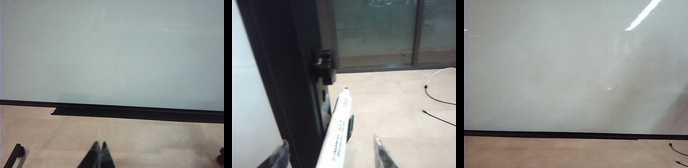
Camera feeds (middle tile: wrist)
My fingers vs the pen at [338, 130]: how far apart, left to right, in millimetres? right: 4
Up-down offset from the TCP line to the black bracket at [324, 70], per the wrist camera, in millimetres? up: 42
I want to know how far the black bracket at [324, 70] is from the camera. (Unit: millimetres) 88
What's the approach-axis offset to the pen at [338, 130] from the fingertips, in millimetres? 16
